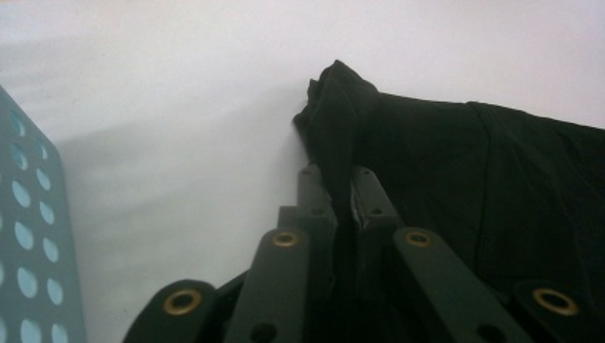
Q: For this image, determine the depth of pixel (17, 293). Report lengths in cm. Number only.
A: 8
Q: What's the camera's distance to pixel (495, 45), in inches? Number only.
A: 10
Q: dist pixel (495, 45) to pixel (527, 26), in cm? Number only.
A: 6
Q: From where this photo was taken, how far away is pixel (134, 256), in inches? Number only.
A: 5
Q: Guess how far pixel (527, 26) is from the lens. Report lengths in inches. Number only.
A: 11
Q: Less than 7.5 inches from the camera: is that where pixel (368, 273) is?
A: Yes.
